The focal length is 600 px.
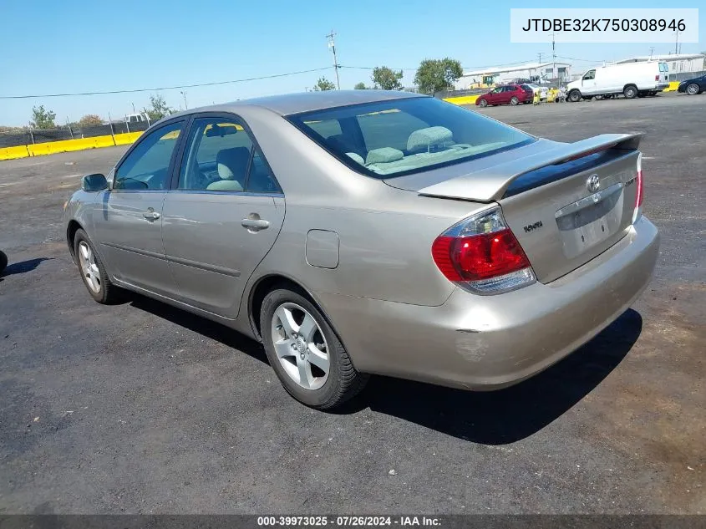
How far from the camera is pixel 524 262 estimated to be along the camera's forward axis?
254 centimetres

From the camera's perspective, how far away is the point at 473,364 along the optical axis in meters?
2.49

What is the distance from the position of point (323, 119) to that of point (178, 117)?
129cm

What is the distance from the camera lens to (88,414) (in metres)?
3.54

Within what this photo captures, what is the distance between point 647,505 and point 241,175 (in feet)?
8.41

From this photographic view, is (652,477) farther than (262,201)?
No

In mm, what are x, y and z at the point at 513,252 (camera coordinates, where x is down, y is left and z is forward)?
(-49, -667, 2512)

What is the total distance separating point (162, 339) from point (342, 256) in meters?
2.37

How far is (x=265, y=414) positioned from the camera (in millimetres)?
3365

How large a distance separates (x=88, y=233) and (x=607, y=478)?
14.1 feet

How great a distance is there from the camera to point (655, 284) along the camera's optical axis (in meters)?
4.67

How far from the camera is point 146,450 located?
3.12 m

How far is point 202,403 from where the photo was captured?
357cm

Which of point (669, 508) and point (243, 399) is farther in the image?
point (243, 399)

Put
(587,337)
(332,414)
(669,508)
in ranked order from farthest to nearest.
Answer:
(332,414) → (587,337) → (669,508)

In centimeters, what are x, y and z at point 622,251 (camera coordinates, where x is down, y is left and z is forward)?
(-7, -137, 307)

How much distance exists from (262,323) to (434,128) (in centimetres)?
153

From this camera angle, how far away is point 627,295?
3.04 m

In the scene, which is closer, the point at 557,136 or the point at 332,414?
the point at 332,414

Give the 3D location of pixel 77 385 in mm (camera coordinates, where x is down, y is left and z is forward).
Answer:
(792, 1803, 3953)

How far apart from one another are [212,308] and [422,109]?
1842mm

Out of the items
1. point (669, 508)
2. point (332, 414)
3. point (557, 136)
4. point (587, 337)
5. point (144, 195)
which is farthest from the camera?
point (557, 136)

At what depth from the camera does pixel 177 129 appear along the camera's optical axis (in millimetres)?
4141
